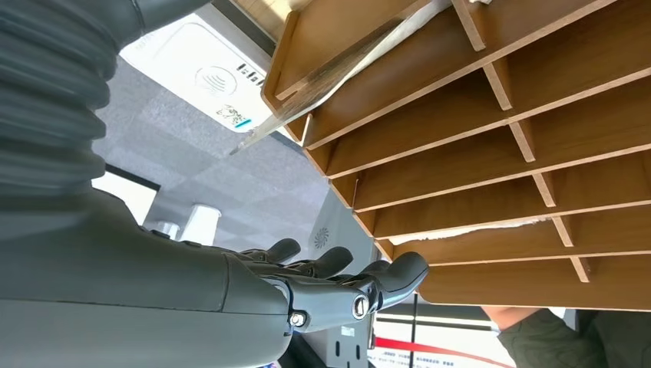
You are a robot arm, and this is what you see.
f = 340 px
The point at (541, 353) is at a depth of 0.598 meters.
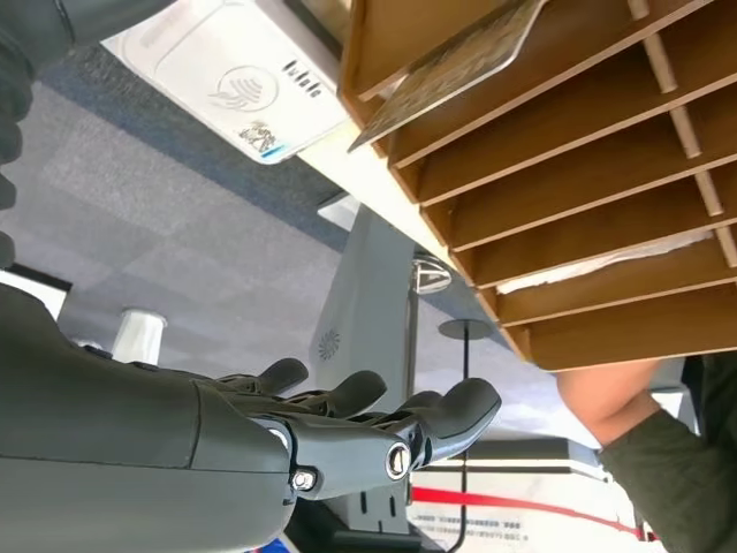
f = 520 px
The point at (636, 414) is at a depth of 0.677 meters.
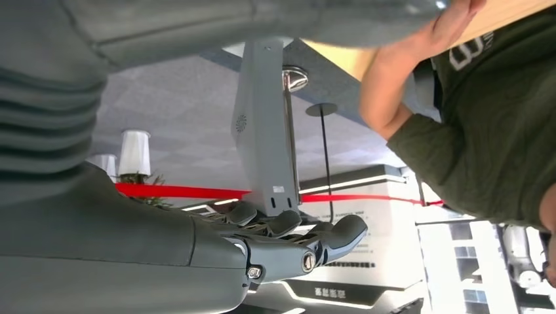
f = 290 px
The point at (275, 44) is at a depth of 1.862 meters.
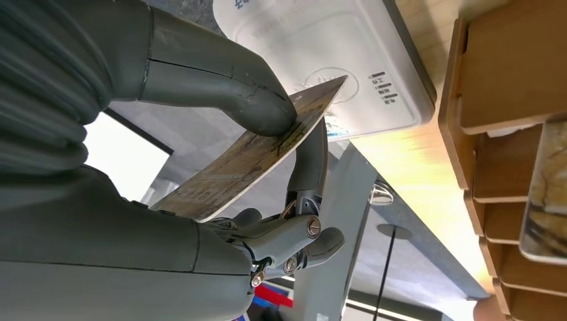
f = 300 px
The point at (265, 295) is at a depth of 1.578 meters.
